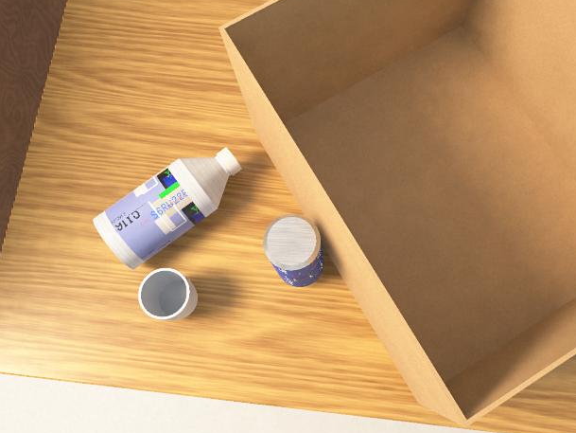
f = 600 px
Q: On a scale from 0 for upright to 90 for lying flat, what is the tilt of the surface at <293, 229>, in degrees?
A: ~90 deg
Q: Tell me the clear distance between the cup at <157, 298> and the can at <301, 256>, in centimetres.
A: ~8.8 centimeters
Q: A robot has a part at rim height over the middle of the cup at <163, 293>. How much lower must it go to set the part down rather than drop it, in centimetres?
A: ~5.2 centimeters
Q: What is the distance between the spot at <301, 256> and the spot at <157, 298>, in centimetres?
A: ~20.7 centimeters
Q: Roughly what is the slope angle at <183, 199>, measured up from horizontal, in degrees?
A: ~28 deg
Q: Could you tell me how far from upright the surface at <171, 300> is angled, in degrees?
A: ~90 deg
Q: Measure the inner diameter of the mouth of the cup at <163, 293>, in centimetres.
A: ~4.7 centimeters
